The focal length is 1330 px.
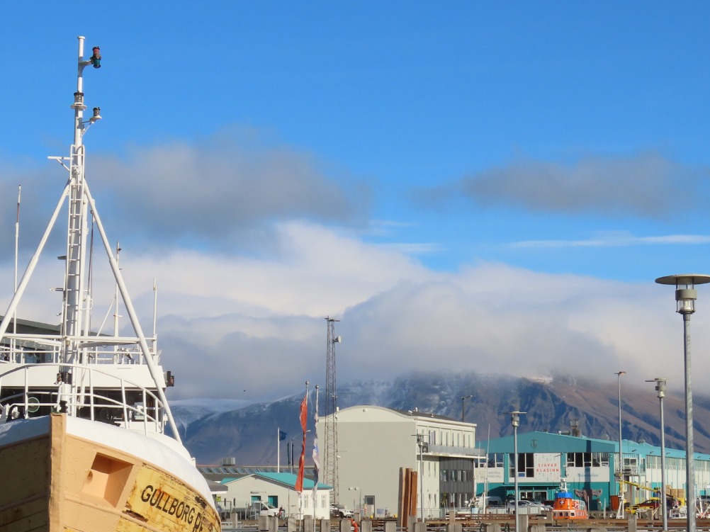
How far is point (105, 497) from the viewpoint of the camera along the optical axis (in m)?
25.6

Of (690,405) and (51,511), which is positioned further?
(51,511)

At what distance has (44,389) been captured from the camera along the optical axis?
3338 centimetres

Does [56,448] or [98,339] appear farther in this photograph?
[98,339]

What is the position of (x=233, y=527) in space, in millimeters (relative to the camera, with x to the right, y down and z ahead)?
(-6388, 13750, 69503)

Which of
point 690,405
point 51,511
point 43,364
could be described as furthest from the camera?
point 43,364

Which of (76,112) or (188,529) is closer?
(188,529)

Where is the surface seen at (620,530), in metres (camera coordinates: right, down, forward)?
(10.50, 10.50, 52.79)

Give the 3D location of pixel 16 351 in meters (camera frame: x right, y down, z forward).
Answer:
(-8.37, 2.12, 32.69)

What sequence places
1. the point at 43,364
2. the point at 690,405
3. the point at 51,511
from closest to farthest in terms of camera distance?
the point at 690,405 → the point at 51,511 → the point at 43,364

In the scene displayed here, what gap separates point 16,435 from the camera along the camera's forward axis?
2497 centimetres

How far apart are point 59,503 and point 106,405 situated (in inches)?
182

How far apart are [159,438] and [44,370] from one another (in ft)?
15.5

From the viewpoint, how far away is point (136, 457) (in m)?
25.9

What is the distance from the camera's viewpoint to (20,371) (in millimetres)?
33101

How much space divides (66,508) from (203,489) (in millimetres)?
4825

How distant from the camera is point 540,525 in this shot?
25.2 metres

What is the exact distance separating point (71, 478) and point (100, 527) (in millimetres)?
1177

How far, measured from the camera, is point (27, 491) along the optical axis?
2475cm

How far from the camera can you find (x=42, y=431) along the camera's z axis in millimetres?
24715

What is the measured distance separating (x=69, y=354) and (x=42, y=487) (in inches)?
324

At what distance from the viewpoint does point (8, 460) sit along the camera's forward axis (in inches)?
984

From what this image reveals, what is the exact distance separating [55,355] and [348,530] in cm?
1123
